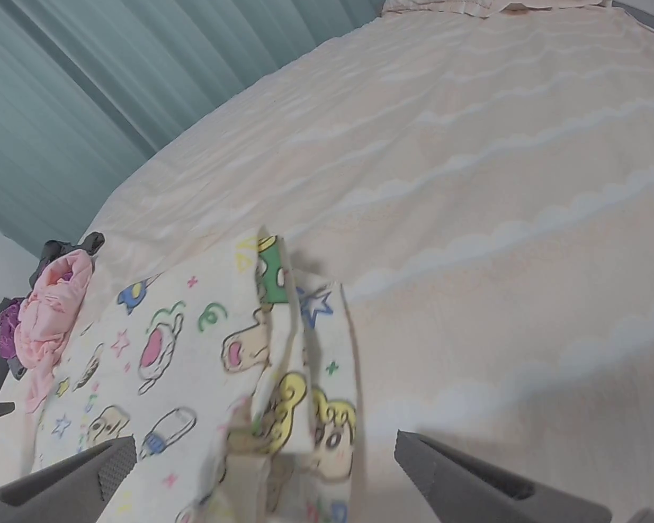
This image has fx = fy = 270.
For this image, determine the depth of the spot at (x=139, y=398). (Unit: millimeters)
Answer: I'd say 132 millimeters.
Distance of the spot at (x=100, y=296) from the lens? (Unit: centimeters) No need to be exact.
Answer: Roughly 34 centimeters.
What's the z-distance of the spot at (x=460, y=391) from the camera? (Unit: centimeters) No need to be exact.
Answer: Roughly 11 centimeters from the viewpoint.
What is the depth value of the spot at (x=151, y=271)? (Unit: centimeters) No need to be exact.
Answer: I'd say 30 centimeters.
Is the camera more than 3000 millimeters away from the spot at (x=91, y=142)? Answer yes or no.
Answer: no
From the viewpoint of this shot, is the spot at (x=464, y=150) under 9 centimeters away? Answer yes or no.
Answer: no
